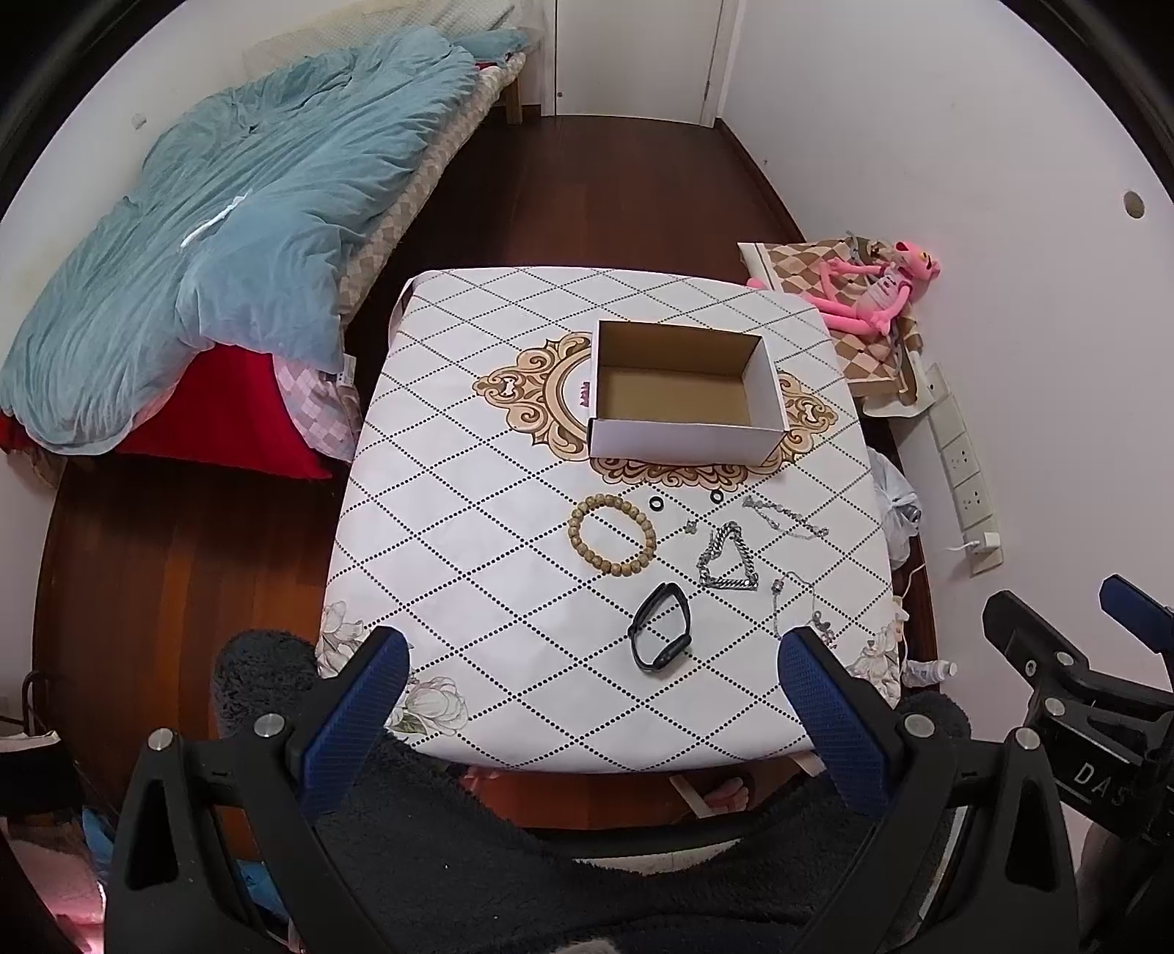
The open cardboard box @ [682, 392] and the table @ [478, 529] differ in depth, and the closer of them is the table.
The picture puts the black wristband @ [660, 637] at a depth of 37 cm.
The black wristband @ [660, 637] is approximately 6 cm in width.
